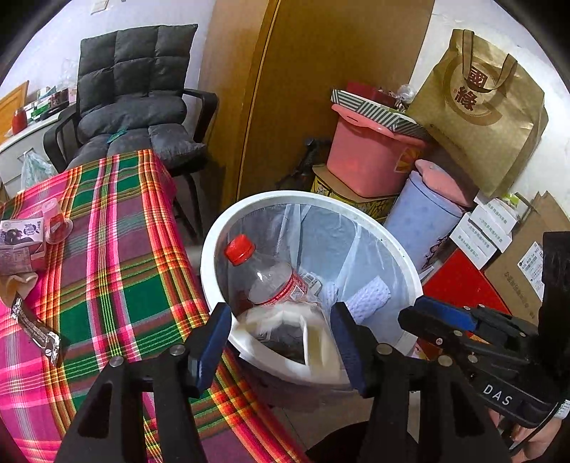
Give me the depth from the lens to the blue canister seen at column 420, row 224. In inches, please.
18.4
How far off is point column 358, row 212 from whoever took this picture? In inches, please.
11.5
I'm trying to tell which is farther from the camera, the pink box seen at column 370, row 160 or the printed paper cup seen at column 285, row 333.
pink box
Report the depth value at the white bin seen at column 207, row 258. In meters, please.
0.183
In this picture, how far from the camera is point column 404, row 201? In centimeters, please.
50.2
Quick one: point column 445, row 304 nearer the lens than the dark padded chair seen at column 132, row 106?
yes
